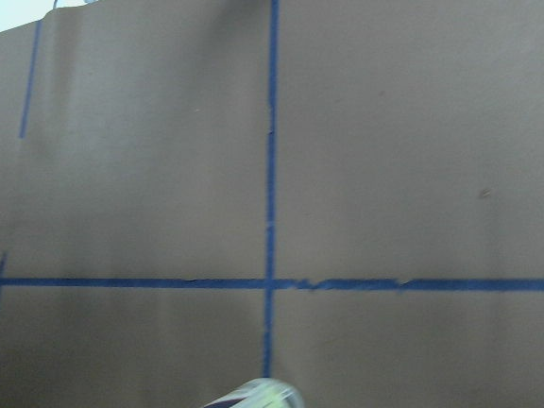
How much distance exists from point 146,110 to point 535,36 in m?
0.43

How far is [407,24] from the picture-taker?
1.445 feet

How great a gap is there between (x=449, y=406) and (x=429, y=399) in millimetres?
16

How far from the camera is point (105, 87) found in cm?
59.2

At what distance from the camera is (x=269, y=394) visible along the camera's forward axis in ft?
1.21

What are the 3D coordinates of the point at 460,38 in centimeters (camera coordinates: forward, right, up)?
(41.7, 18.2, 16.0)

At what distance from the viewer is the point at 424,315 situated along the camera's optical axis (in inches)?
15.13

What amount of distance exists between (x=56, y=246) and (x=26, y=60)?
309 mm

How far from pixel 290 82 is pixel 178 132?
0.15m

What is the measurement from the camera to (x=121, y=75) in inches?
23.01

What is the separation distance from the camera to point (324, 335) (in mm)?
415

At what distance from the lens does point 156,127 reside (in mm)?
543

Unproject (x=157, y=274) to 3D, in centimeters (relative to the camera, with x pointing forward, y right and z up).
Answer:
(50.1, -13.1, -8.0)

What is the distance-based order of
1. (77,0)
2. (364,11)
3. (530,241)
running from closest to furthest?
(530,241) < (364,11) < (77,0)

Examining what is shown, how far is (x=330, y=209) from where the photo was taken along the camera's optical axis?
1.430 ft

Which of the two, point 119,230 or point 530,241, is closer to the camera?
point 530,241

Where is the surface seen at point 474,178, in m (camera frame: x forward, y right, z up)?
(0.389, 0.181, 0.022)

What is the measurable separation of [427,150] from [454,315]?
150 mm

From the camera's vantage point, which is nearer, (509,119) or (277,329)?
(509,119)

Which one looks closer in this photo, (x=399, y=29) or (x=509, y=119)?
(x=509, y=119)

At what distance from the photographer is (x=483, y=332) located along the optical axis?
0.36 meters

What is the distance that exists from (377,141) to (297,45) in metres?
0.15

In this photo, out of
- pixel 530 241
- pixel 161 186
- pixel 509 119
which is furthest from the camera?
pixel 161 186
